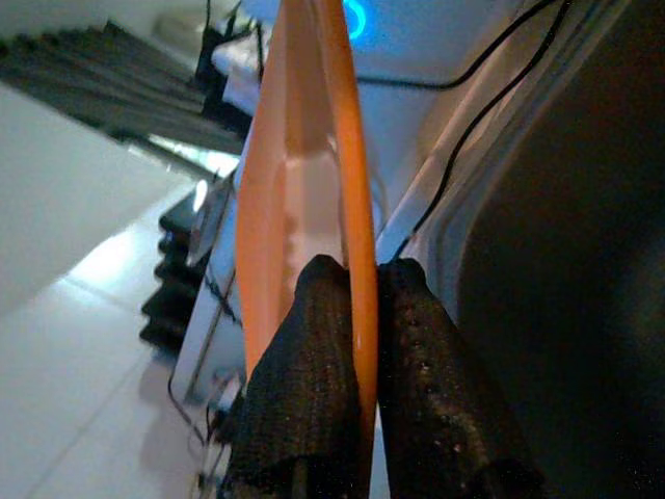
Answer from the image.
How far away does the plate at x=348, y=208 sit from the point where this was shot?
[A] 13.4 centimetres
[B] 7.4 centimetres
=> B
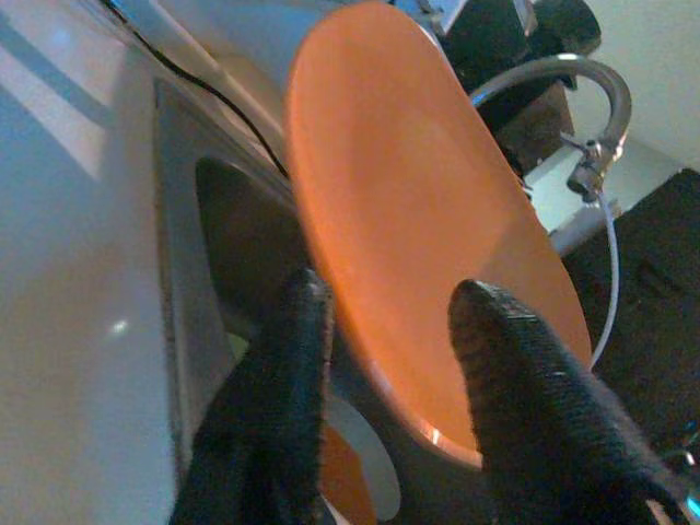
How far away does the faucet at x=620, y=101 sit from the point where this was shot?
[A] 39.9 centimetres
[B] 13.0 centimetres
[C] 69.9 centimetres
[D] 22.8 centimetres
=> A
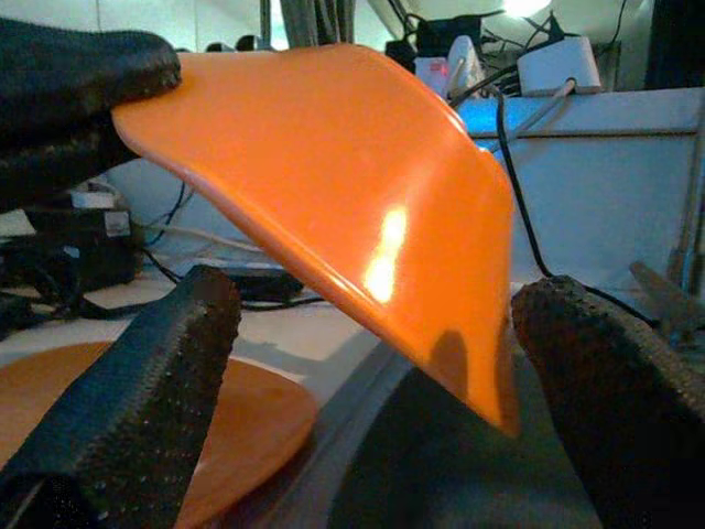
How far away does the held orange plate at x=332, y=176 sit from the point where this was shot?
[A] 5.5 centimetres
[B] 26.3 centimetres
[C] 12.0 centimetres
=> C
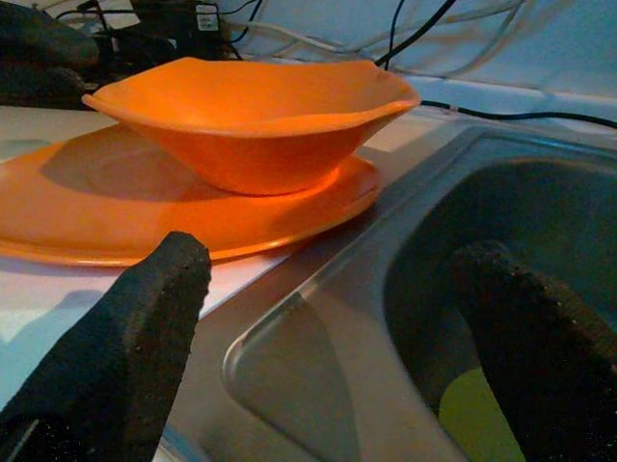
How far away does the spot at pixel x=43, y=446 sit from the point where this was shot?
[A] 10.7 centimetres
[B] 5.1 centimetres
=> B
